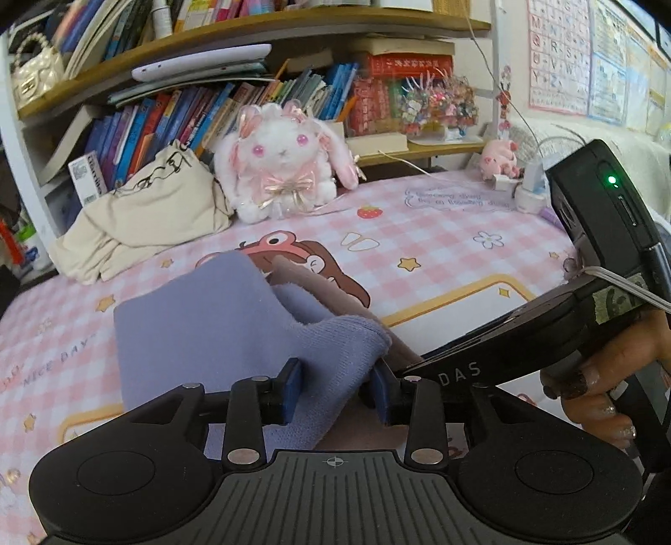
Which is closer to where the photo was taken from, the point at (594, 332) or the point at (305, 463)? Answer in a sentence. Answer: Of the point at (594, 332) and the point at (305, 463), the shallower in depth is the point at (305, 463).
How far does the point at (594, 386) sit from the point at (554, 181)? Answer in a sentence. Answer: The straight-line distance between the point at (554, 181) and the point at (594, 386) is 4 inches.
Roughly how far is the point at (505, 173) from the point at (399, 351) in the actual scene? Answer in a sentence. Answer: The 3D distance between the point at (505, 173) and the point at (399, 351) comes to 19 inches.
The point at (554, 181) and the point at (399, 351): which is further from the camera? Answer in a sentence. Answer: Of the two, the point at (554, 181) and the point at (399, 351), the farther is the point at (399, 351).
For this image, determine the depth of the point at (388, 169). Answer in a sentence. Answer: The point at (388, 169) is at a depth of 23 inches.
